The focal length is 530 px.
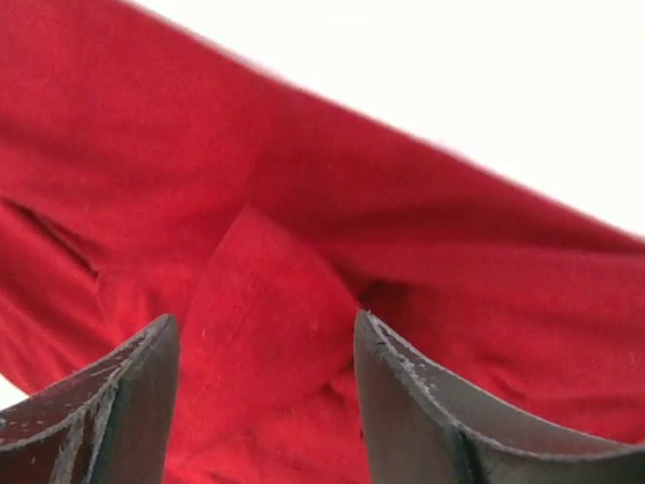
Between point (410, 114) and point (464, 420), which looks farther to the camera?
point (410, 114)

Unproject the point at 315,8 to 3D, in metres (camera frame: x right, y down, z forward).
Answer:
(-0.003, -0.092, 0.210)

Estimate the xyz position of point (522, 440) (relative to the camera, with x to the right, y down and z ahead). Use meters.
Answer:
(0.026, 0.025, 0.069)

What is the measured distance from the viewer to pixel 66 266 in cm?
26.3

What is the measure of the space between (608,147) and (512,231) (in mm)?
43

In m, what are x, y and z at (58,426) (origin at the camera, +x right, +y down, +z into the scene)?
(-0.037, 0.026, 0.069)

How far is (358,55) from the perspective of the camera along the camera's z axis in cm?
21.0

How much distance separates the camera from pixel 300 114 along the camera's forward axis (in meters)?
0.22

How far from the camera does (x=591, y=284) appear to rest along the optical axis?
0.667ft

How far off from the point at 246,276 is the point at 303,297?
25 mm

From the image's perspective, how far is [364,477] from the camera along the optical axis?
24.7 centimetres

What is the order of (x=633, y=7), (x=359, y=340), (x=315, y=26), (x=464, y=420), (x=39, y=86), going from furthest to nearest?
(x=39, y=86), (x=315, y=26), (x=633, y=7), (x=359, y=340), (x=464, y=420)

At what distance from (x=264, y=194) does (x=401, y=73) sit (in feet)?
0.24

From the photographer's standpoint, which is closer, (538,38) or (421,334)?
(538,38)

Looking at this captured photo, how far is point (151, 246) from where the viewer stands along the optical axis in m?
0.26

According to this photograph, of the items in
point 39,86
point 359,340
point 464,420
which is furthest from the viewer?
point 39,86

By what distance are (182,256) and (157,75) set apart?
3.30 inches

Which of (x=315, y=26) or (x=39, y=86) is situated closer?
(x=315, y=26)

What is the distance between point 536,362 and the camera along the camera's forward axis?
0.21m

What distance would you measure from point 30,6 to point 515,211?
240 millimetres

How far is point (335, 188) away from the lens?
0.723 ft

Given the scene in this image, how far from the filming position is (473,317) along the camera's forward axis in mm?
217
